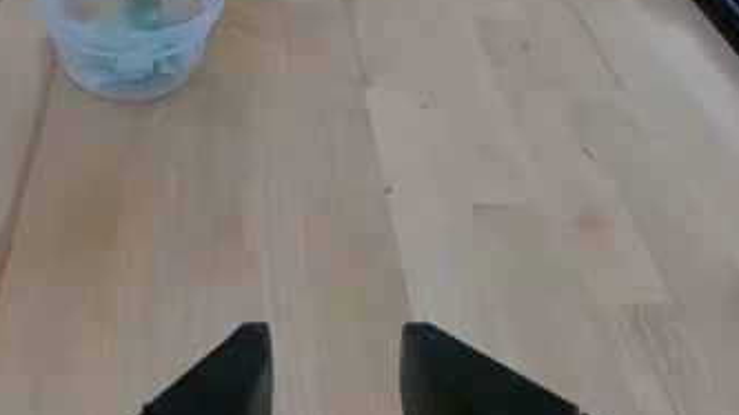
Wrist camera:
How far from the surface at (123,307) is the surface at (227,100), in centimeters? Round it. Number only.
16

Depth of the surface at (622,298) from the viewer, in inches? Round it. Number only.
15

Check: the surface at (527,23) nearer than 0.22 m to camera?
No.

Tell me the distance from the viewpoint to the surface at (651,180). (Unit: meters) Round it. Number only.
0.45

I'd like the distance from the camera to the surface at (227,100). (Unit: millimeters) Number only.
417

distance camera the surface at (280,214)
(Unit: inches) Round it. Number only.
14

